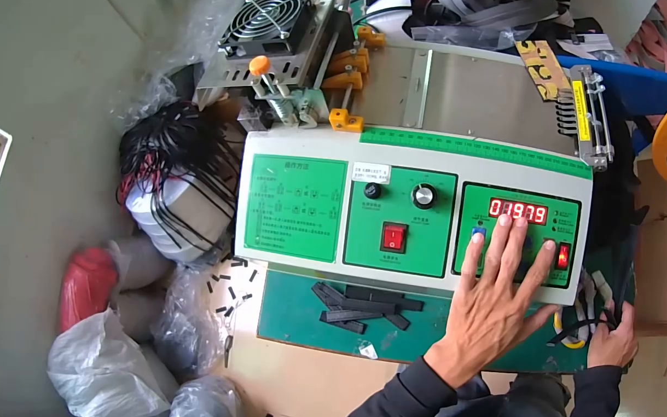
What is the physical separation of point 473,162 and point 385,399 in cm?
27.0

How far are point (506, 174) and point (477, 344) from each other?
0.178 meters

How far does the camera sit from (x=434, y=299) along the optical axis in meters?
0.444

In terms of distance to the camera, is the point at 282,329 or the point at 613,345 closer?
the point at 613,345

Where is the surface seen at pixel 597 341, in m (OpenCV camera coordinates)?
(0.361, 0.177, 0.331)

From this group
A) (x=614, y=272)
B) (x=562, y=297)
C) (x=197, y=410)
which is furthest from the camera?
(x=197, y=410)

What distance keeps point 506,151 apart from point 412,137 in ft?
0.331

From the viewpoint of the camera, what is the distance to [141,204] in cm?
101.0

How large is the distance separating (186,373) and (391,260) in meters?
1.153

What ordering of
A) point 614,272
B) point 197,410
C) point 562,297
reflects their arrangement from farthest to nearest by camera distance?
1. point 197,410
2. point 614,272
3. point 562,297

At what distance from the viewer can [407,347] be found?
0.434 metres

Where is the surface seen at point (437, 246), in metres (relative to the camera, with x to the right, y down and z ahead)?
(0.106, 0.039, 0.332)

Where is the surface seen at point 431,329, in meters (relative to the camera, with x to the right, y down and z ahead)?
(0.135, 0.168, 0.435)

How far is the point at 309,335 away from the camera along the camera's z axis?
469 millimetres

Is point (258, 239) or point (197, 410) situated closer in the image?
point (258, 239)

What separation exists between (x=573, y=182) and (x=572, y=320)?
0.758 feet

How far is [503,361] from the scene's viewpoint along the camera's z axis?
15.70 inches

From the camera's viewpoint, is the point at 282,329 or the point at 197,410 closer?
the point at 282,329

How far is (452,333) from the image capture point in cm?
31.6

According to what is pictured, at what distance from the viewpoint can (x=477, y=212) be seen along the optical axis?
1.056ft

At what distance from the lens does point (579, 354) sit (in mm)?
356

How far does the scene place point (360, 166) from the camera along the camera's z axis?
355 mm

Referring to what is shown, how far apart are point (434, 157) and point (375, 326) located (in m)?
0.253
